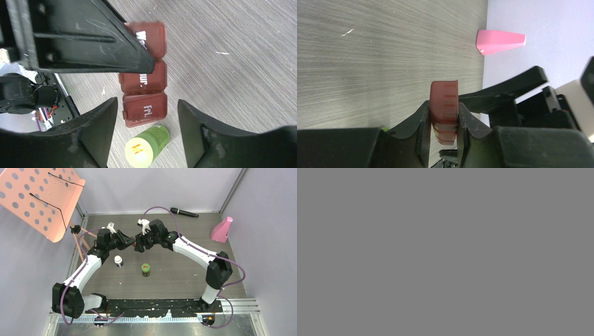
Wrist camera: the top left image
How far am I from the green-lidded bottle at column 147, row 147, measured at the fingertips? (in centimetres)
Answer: 11.5
